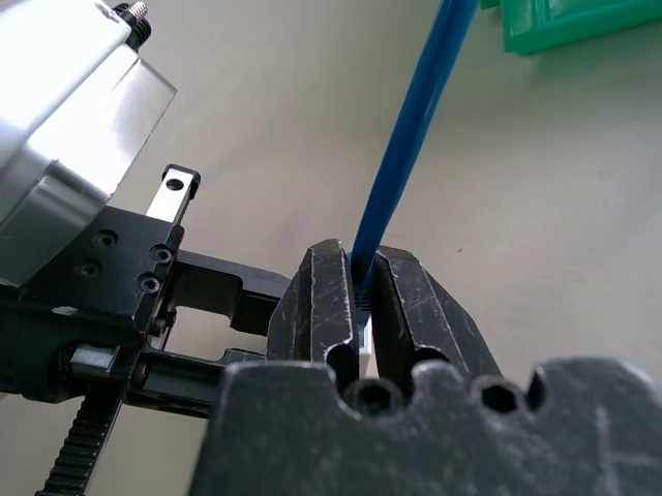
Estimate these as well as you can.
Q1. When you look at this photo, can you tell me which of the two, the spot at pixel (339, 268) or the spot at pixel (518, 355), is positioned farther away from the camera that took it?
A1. the spot at pixel (518, 355)

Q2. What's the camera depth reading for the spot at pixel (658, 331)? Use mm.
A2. roughly 117 mm

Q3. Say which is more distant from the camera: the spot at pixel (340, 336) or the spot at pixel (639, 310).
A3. the spot at pixel (639, 310)

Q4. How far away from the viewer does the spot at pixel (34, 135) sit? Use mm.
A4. roughly 65 mm

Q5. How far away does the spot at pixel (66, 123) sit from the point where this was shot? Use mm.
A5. roughly 69 mm

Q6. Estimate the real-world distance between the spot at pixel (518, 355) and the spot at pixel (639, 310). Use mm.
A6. roughly 38 mm

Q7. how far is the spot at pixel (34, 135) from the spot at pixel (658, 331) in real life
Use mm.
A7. roughly 158 mm

